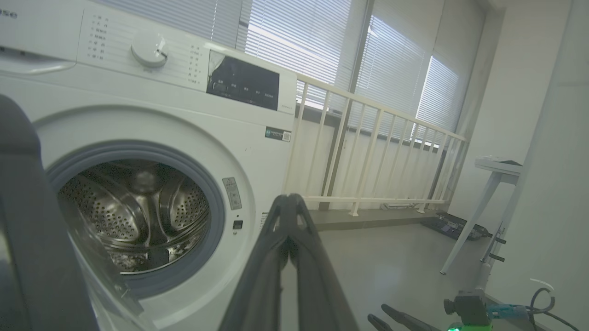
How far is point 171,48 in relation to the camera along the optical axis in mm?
387

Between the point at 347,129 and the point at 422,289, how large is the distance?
1096 mm

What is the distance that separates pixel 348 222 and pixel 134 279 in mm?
1548

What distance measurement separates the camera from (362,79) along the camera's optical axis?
1.741 metres

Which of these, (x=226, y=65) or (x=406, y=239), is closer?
(x=226, y=65)

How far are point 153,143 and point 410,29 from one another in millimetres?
2229

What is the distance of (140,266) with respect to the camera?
482mm

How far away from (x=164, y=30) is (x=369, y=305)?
123.6 centimetres

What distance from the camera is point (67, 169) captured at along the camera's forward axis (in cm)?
35.6

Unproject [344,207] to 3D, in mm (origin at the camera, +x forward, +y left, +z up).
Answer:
(1867, -423, -379)

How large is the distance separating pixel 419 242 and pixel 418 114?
1.162 m

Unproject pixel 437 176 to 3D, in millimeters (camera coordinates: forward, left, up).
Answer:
(2464, -1583, -168)

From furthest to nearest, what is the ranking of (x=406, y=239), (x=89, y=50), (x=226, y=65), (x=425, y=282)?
(x=406, y=239)
(x=425, y=282)
(x=226, y=65)
(x=89, y=50)

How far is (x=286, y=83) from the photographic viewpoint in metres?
0.510

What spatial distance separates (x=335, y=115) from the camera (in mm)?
1619

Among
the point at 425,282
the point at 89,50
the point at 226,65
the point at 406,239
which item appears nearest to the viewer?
the point at 89,50

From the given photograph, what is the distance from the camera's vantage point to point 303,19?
139.8 cm

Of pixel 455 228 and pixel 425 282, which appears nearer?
pixel 425 282

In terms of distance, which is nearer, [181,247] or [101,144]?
[101,144]

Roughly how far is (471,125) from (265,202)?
2926mm

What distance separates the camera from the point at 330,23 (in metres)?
1.497

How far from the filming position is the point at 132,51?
361 mm

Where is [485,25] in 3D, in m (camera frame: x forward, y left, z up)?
(2.422, -2.152, 1.515)
